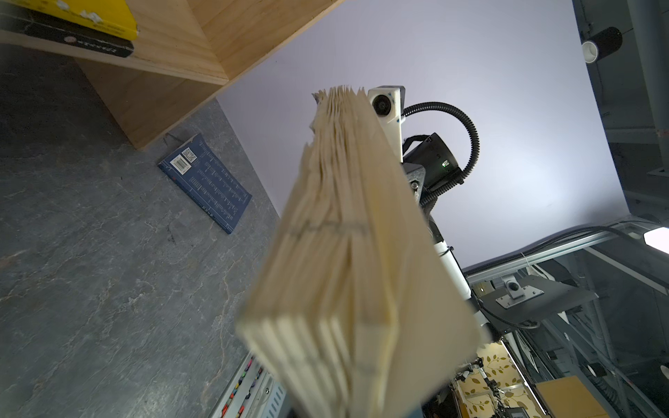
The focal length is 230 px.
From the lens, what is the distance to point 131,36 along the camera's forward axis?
191 millimetres

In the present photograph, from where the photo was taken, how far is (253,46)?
0.33m

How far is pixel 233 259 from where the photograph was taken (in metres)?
0.51

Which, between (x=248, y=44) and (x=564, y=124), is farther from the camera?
(x=564, y=124)

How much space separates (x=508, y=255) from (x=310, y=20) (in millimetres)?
819

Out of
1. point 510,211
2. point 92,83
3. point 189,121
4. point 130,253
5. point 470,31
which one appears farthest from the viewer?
point 510,211

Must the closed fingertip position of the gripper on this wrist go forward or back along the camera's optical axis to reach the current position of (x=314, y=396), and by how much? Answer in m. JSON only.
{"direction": "back", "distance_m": 0.039}

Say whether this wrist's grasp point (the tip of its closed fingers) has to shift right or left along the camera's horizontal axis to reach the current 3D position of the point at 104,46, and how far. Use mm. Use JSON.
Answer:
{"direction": "left", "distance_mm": 178}

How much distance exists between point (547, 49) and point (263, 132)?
81.2 cm

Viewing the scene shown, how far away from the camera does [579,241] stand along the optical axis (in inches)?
26.70

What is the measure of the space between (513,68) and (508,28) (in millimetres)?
93

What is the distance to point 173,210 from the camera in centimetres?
42.7

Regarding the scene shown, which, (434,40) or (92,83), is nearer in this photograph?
(92,83)

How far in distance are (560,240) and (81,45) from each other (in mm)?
1020

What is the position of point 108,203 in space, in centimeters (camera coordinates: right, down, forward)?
(-33.2, -0.4, 33.8)

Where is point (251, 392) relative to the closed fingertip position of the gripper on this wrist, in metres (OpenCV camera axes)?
(-0.158, 0.266, 0.334)

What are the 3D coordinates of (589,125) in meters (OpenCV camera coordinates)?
(0.683, -0.206, 0.640)

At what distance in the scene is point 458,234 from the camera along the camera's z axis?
2.497ft

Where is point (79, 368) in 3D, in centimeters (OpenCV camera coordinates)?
(-28.1, 16.4, 25.4)

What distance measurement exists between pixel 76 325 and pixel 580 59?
3.595 feet

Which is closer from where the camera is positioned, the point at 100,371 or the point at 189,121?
the point at 100,371

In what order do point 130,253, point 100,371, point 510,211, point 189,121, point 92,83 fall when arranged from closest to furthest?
1. point 100,371
2. point 130,253
3. point 92,83
4. point 189,121
5. point 510,211

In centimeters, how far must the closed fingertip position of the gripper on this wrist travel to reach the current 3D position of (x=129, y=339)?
35.6

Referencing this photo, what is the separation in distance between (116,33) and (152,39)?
0.227 ft

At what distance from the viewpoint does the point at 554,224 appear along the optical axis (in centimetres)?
71.2

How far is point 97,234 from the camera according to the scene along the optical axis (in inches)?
12.32

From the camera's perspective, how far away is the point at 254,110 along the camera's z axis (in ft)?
2.43
